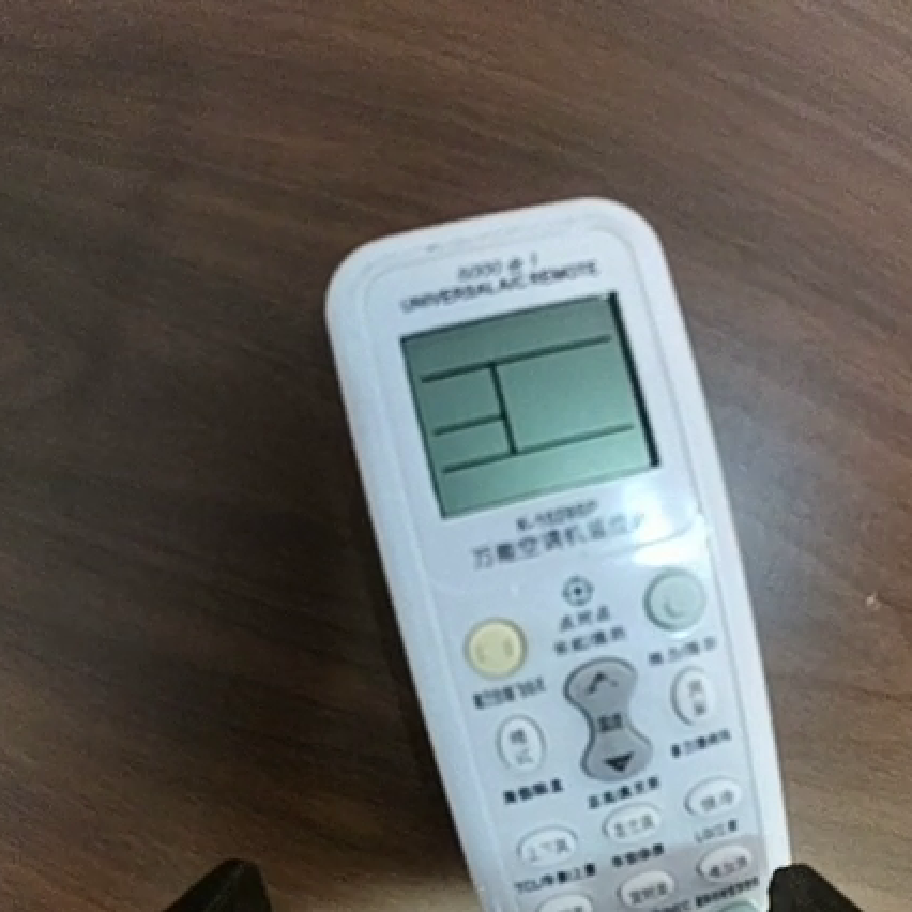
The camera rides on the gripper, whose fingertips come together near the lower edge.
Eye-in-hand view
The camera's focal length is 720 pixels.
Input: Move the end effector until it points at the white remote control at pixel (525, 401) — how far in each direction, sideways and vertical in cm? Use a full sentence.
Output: The horizontal and vertical correction to target the white remote control at pixel (525, 401) is 0.1 centimeters to the right and 6.4 centimeters up.
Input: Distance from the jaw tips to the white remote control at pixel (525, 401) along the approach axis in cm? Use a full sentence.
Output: To be level with the white remote control at pixel (525, 401), the gripper must still advance 3.1 centimeters.
